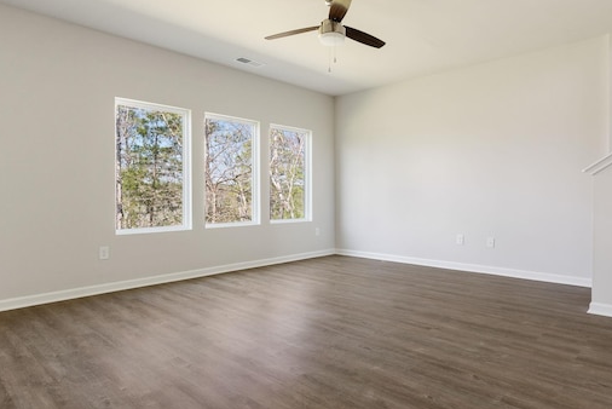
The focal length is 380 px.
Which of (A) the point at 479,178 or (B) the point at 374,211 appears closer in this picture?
(A) the point at 479,178

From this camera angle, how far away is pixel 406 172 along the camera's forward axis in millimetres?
5903

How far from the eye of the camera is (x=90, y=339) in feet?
9.51

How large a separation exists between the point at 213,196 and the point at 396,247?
296cm

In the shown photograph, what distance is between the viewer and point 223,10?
365 centimetres

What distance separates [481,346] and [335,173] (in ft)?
15.4

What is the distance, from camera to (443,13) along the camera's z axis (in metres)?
3.59

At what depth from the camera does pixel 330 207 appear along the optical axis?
6.90 metres

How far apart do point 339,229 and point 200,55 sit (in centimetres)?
371

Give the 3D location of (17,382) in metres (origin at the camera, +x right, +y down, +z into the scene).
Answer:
(-1.64, 1.02, 2.25)

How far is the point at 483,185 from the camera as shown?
16.6ft

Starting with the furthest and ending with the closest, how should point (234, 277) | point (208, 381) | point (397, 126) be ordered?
point (397, 126)
point (234, 277)
point (208, 381)

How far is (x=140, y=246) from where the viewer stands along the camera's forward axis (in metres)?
4.58

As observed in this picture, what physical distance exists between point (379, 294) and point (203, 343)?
1.99 meters

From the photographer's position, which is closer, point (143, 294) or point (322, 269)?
point (143, 294)

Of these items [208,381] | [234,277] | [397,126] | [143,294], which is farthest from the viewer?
[397,126]

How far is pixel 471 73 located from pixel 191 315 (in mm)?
4701

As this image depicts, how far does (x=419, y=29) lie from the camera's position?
13.0ft

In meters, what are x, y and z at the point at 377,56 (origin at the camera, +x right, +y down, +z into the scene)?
(0.94, -1.92, 4.79)

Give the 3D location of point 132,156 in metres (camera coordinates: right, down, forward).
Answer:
(-2.07, -0.58, 4.60)

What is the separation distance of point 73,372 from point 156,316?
1051 mm

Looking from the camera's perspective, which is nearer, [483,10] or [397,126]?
[483,10]

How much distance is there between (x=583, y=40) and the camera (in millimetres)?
4184
